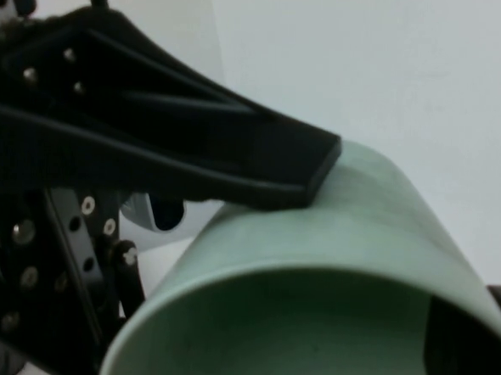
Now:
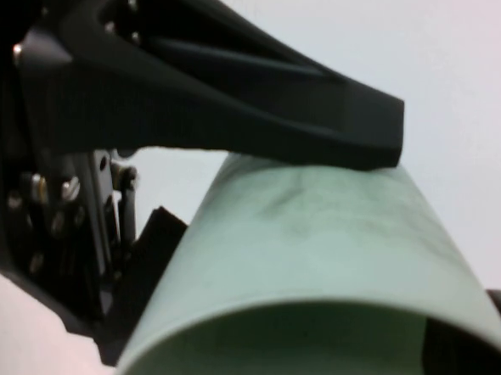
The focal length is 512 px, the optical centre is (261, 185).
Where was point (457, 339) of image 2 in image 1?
on the gripper
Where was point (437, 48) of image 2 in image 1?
out of view
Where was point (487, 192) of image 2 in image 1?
out of view
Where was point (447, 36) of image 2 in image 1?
out of view
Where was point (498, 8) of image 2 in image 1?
out of view
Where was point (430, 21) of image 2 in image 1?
out of view
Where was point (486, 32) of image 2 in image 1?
out of view
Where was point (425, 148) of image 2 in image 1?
out of view
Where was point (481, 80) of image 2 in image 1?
out of view
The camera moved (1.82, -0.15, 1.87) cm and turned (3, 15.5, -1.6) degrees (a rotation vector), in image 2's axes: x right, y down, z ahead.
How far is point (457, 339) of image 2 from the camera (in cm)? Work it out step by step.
In image 1: it moves with the camera, so can't triangulate
Depth ~ 9.0 cm
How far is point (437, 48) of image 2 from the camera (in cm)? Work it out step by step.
In image 1: out of view, so can't triangulate
Depth ~ 45.8 cm
